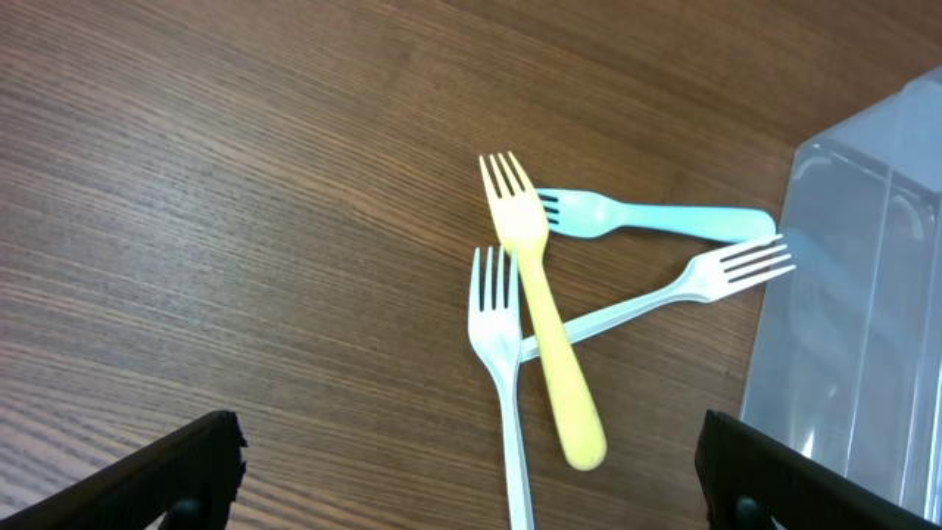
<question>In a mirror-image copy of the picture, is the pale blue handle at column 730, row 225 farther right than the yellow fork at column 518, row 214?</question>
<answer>no</answer>
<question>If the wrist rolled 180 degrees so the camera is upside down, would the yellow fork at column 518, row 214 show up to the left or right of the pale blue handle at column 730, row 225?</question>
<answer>right</answer>
